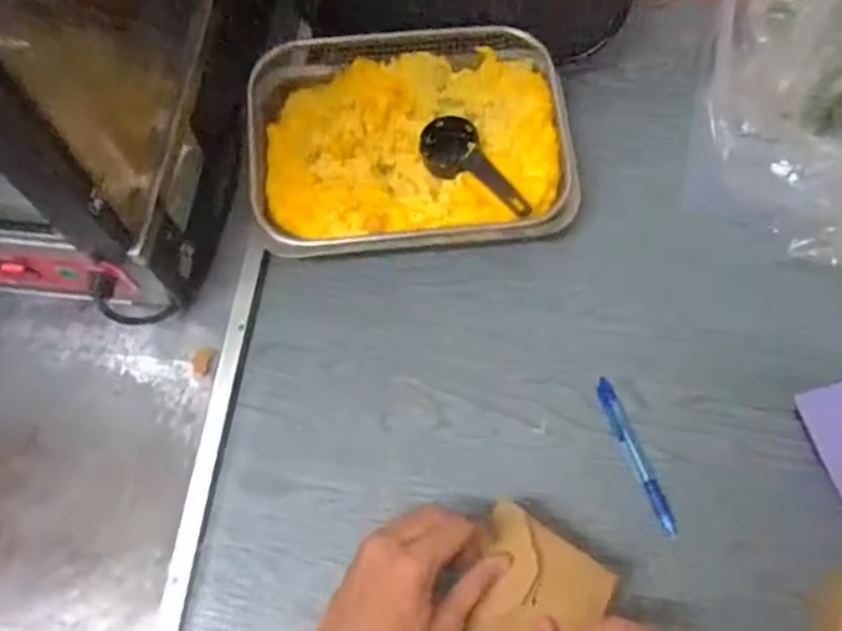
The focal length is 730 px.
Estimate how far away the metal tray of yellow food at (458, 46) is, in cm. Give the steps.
Opposite edges: (246, 154), (571, 126)
True size ≈ 30.9 cm
Size in the image = √((571 − 246)² + (154 − 126)²) = 326 px
Distance = focal length × true size ÷ size in the image = 730 × 30.9 ÷ 326 = 69.2 cm
